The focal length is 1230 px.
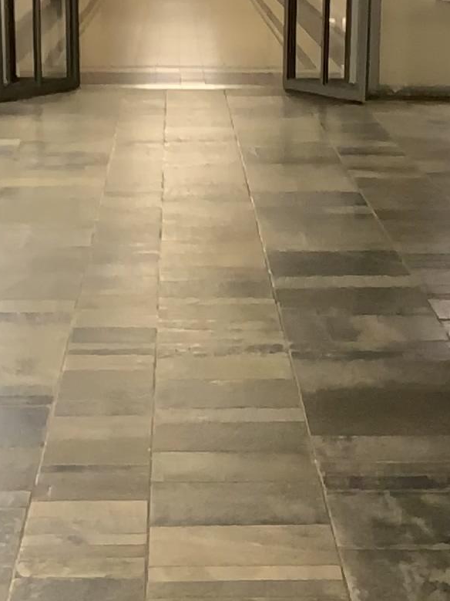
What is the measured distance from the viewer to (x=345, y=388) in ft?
12.9

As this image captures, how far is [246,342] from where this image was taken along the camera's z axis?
14.2 ft

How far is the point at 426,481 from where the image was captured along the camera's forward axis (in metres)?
3.37

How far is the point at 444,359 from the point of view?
417 cm

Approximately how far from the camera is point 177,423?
3.70 meters

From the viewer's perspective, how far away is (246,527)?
3.13m
